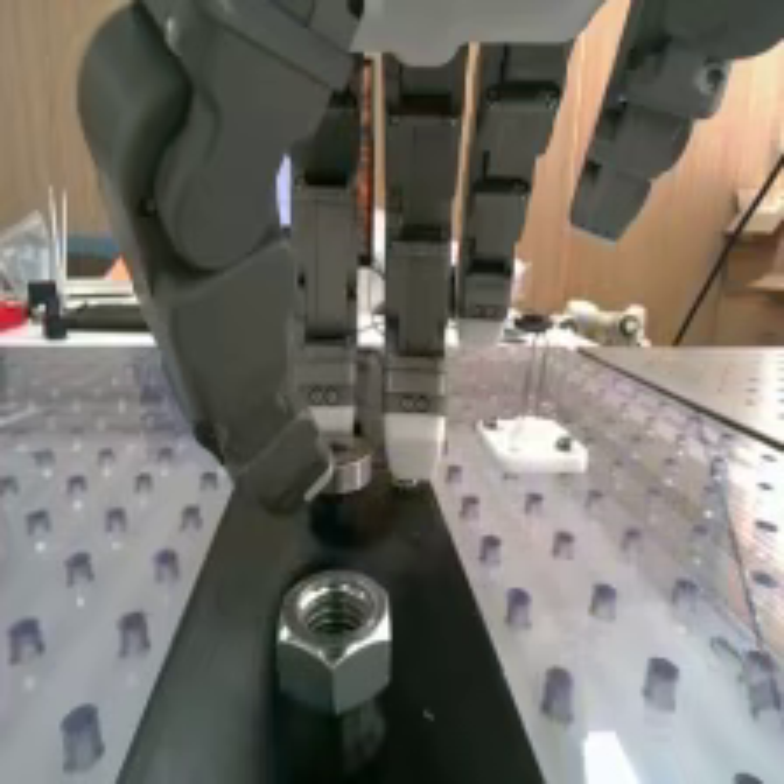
the hex nut at [337, 656] real width: 0.018 meters
the hex nut at [337, 656] camera depth: 0.072 meters
